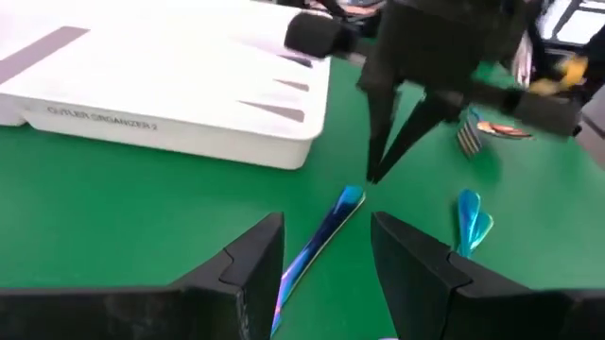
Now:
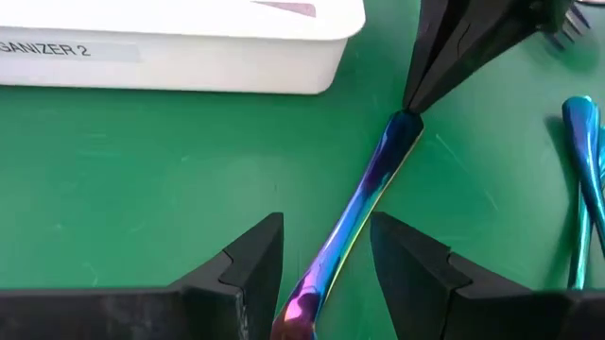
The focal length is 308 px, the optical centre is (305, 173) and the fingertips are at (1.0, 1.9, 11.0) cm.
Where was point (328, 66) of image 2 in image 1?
[299, 153]
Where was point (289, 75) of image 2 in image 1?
[273, 156]
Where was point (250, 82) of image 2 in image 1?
[243, 156]
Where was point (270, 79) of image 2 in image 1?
[260, 157]
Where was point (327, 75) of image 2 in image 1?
[299, 158]
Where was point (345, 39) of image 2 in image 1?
[310, 139]
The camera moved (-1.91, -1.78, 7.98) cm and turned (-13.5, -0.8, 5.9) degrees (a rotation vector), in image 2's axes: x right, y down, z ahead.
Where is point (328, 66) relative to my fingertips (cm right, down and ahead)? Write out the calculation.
Same point in image 1: (299, 153)
Lens distortion: small
With the camera's turn undone = (299, 153) rotated by (13.5, 0.8, -5.9) degrees = (297, 78)
Disparity in x = 297 − 328 = -31 px
Pixels from centre = 297 − 305 = -8 px
Depth = (focal length × move right − pixels from centre × move ahead) / disparity = (308 × (-1.91) − (-8) × 7.98) / (-31) = (-588.28 − (-63.84)) / (-31) = -524.44 / (-31) = 16.9 cm
Right of the camera = (x − centre x) × depth / focal length = (328 − 305) × 16.9 / 308 = 1.3 cm
Down from the camera = (y − centre y) × depth / focal length = (66 − 173) × 16.9 / 308 = -5.9 cm
Offset = (right, down, depth) − fingertips = (1.3, -5.9, 16.9) − (1.0, 1.9, 11.0) = (0.3, -7.8, 5.9) cm
Between the fingers? no
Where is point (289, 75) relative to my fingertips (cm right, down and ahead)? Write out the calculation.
Same point in image 1: (273, 156)
Lens distortion: small
With the camera's turn undone = (273, 156) rotated by (13.5, 0.8, -5.9) degrees = (271, 84)
Disparity in x = 271 − 289 = -18 px
Pixels from centre = 271 − 305 = -34 px
Depth = (focal length × move right − pixels from centre × move ahead) / disparity = (308 × (-1.91) − (-34) × 7.98) / (-18) = (-588.28 − (-271.32)) / (-18) = -316.96 / (-18) = 17.6 cm
Right of the camera = (x − centre x) × depth / focal length = (289 − 305) × 17.6 / 308 = -0.9 cm
Down from the camera = (y − centre y) × depth / focal length = (75 − 173) × 17.6 / 308 = -5.6 cm
Offset = (right, down, depth) − fingertips = (-0.9, -5.6, 17.6) − (1.0, 1.9, 11.0) = (-1.9, -7.5, 6.6) cm
Between the fingers? no
